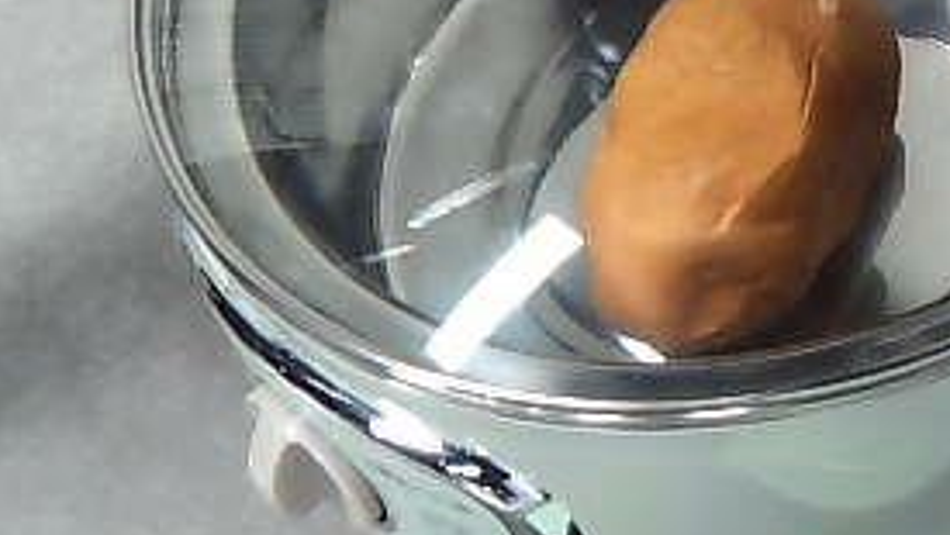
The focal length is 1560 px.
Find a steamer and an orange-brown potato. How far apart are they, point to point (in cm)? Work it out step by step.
Steamer: pixel (796, 467), depth ≈ 26.4 cm
Orange-brown potato: pixel (744, 143), depth ≈ 31.2 cm
Difference across the image ≈ 6.5 cm
Depth difference = 31.2 - 26.4 = 4.8 cm
Straight-line distance = sqrt(difference across the image^2 + depth difference^2) = sqrt(6.5^2 + 4.8^2) = 8.1 cm
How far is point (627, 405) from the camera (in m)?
0.258
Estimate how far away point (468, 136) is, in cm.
41.5
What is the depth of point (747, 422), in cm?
25.3
